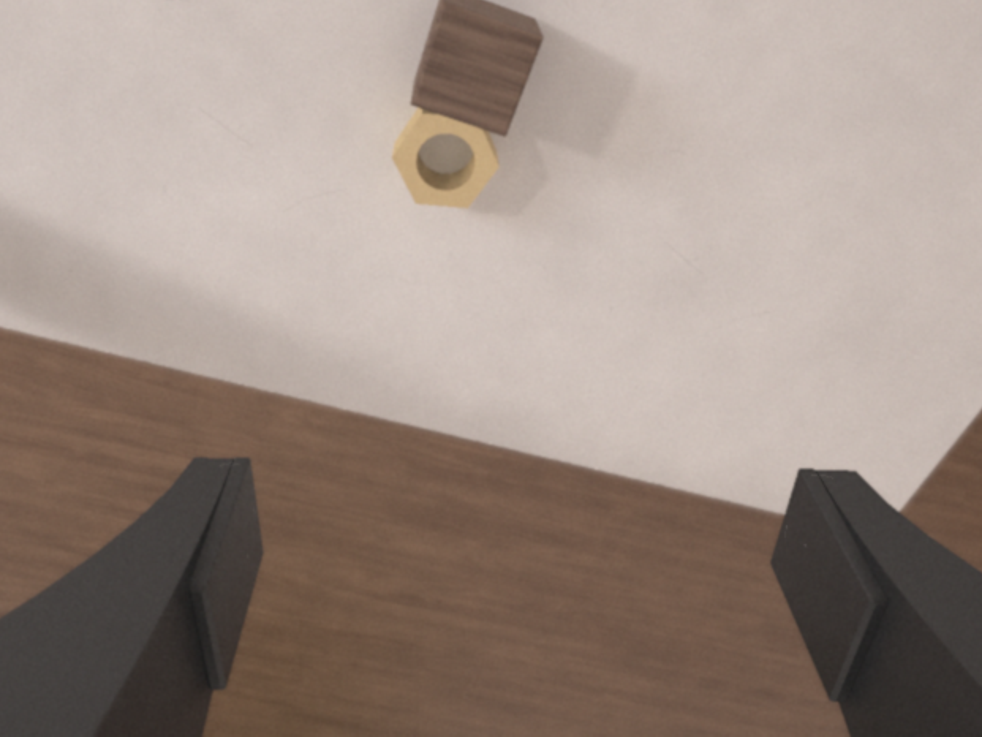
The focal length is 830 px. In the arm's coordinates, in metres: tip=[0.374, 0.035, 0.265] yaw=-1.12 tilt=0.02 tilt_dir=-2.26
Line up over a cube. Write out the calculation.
Cube: pixel (476, 62)
Going straight down, the gripper lands at: (477, 78)
Error right in the image ≈ -0.001 m
Error up in the image ≈ 0.006 m
Image right, in the arm's axes = (cos(yaw), sin(yaw)) = (cos(-1.12), sin(-1.12)) = (0.436, -0.900)
Image up, in the arm's axes = (-sin(yaw), cos(yaw)) = (0.900, 0.436)
Move = error right × image right + error up × image up = -0.001 × (0.436, -0.900) + 0.006 × (0.900, 0.436) = (0.005, 0.004) m
Goal = tip + move = (0.374, 0.035) + (0.005, 0.004) = (0.379, 0.039) m
Distance to move = √(0.005² + 0.004²) = 0.006 m
Lined up before moving (within 0.02 m)? 0.006 < 0.02, so yes
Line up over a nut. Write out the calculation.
Nut: pixel (438, 182)
Going straight down, the gripper lands at: (477, 78)
Error right in the image ≈ -0.015 m
Error up in the image ≈ -0.051 m
Image right, in the arm's axes = (cos(yaw), sin(yaw)) = (cos(-1.12), sin(-1.12)) = (0.436, -0.900)
Image up, in the arm's axes = (-sin(yaw), cos(yaw)) = (0.900, 0.436)
Move = error right × image right + error up × image up = -0.015 × (0.436, -0.900) + (-0.051) × (0.900, 0.436) = (-0.052, -0.009) m
Goal = tip + move = (0.374, 0.035) + (-0.052, -0.009) = (0.322, 0.026) m
Distance to move = √((-0.052)² + (-0.009)²) = 0.053 m
Lined up before moving (within 0.02 m)? 0.053 ≥ 0.02, so no
